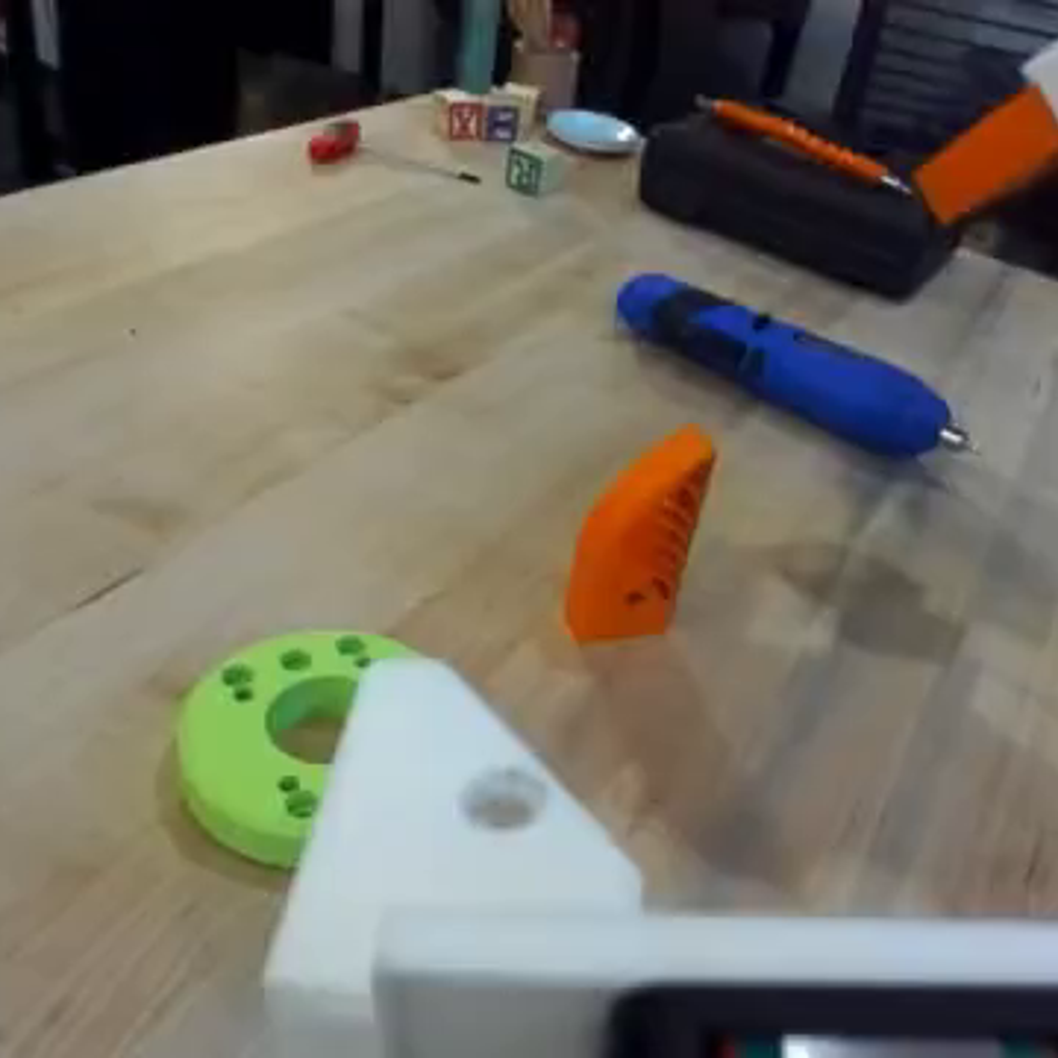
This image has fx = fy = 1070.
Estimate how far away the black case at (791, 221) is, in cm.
75.8
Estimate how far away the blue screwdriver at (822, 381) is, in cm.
62.0
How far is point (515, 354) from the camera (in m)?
0.60
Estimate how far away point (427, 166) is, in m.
0.82
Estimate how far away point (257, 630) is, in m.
0.39
